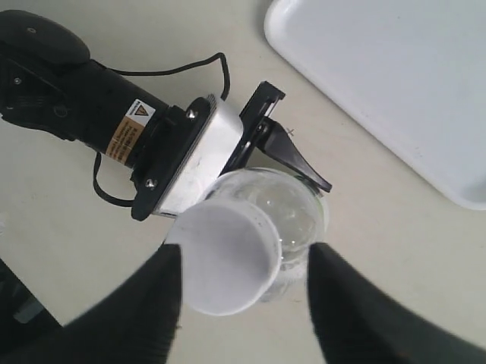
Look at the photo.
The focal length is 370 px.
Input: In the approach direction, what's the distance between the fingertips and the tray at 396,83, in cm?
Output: Roughly 23.6 cm
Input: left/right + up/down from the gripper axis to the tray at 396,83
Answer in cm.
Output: 13.7 cm to the right and 2.7 cm up
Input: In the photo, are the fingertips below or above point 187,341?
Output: Above
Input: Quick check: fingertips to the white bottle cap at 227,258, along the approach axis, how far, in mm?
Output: Roughly 5 mm
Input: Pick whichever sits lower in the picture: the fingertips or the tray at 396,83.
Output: The fingertips
